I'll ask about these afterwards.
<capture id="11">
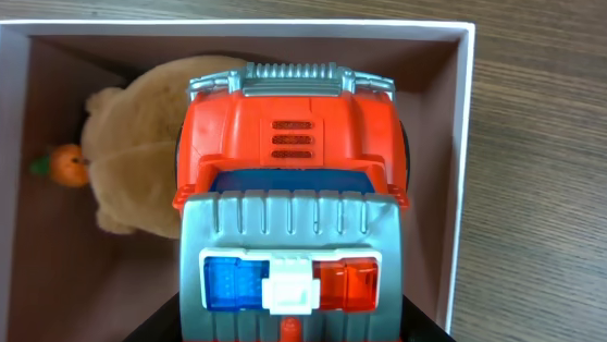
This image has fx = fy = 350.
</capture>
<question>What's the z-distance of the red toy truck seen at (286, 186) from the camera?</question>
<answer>2.9 inches</answer>
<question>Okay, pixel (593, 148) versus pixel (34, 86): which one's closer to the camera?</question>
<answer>pixel (34, 86)</answer>
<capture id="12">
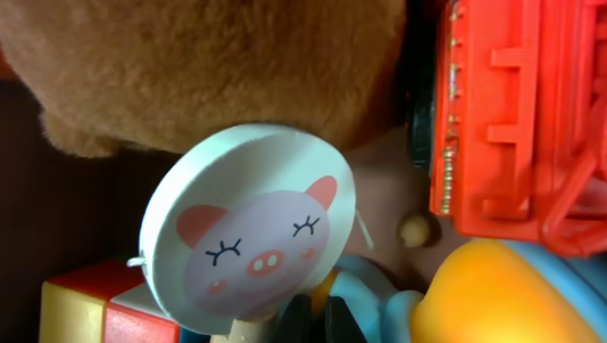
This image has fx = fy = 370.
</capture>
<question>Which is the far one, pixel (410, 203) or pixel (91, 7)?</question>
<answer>pixel (410, 203)</answer>
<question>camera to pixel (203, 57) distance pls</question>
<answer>2.6 inches</answer>
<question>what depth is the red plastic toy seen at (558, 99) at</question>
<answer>2.1 inches</answer>
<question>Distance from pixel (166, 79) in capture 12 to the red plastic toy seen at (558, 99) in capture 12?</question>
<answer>2.6 inches</answer>
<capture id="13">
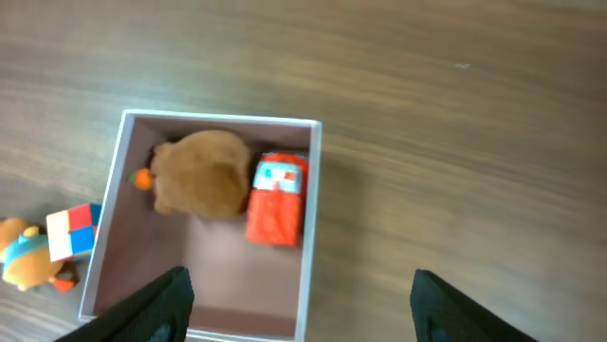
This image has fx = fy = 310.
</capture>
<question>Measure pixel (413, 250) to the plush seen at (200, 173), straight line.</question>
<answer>9.5 inches</answer>
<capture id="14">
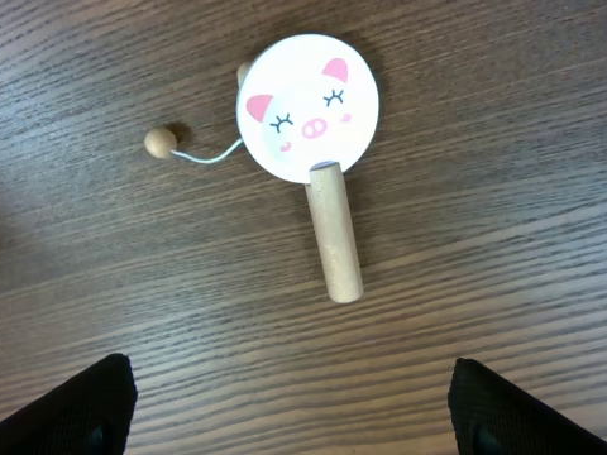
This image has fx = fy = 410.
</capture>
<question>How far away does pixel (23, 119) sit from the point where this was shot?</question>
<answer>6.3 inches</answer>
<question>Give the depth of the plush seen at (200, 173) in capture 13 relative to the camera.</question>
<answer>11.5 inches</answer>
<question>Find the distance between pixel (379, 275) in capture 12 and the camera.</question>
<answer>4.9 inches</answer>
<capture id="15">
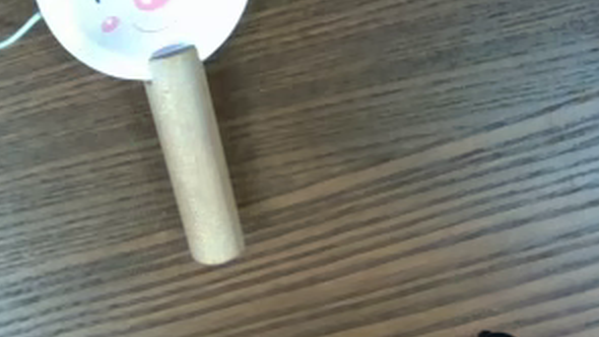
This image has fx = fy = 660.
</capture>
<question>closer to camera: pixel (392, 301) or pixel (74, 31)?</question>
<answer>pixel (74, 31)</answer>
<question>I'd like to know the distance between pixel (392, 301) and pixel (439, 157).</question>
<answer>1.9 inches</answer>
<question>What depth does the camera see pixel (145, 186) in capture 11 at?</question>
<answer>6.0 inches</answer>
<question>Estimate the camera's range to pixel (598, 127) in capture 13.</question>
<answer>14.1 inches</answer>
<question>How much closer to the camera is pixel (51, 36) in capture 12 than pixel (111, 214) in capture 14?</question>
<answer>4.2 inches</answer>
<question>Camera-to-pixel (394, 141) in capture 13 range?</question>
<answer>14.6 inches</answer>
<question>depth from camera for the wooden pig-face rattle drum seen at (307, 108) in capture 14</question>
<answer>5.5 inches</answer>
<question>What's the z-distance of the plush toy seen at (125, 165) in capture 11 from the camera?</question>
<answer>6.1 inches</answer>
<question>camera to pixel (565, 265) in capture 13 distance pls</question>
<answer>12.9 inches</answer>
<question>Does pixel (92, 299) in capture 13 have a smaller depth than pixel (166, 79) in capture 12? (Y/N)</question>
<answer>N</answer>
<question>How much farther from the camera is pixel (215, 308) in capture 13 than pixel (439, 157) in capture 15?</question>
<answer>5.9 inches</answer>
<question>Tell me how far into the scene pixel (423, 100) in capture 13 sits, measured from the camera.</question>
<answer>15.0 inches</answer>
